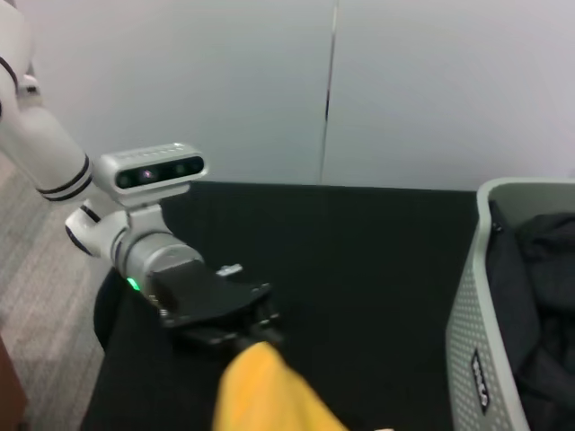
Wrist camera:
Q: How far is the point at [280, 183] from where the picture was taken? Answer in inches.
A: 33.0 in
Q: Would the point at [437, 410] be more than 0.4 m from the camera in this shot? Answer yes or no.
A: yes
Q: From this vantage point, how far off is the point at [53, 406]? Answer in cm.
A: 134.9 cm
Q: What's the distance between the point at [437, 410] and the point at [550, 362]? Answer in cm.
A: 16.6 cm
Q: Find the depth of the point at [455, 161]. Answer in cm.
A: 81.0 cm
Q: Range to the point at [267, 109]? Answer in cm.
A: 75.7 cm
